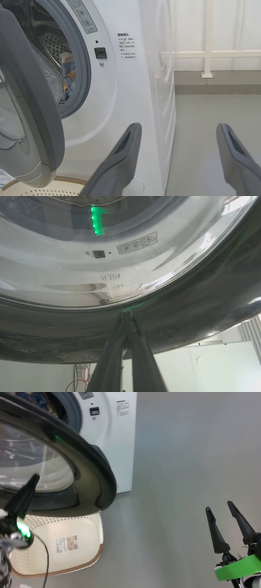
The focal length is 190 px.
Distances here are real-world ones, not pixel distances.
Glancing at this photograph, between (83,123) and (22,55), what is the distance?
0.928ft

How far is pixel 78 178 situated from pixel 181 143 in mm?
382

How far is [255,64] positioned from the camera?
3.353 feet

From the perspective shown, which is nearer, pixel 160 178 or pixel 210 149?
pixel 160 178

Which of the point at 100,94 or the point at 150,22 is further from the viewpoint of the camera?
the point at 100,94

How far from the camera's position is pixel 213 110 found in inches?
34.86

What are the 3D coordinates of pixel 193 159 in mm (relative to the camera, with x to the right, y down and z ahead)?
(222, 221, 648)

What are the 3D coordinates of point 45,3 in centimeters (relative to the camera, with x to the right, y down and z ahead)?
(-14.4, -16.4, 35.5)

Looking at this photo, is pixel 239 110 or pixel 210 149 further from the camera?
pixel 239 110

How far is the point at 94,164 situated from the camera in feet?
1.690

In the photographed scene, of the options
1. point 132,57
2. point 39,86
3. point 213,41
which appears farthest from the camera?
point 213,41

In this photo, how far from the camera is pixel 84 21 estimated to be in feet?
1.167

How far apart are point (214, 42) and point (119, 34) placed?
2.756ft

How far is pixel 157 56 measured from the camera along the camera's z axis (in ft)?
1.382

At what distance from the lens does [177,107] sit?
0.967m

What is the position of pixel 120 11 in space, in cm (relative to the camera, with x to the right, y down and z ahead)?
(-1.6, -13.9, 31.1)

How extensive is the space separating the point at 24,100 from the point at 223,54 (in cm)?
97.8

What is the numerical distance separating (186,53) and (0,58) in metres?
0.924

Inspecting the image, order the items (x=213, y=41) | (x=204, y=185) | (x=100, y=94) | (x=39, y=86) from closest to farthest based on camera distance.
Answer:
1. (x=39, y=86)
2. (x=100, y=94)
3. (x=204, y=185)
4. (x=213, y=41)

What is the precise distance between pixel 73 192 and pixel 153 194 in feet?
0.694

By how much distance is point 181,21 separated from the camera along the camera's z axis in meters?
0.976

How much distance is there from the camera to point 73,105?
45.8cm

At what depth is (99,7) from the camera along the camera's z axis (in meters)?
0.319
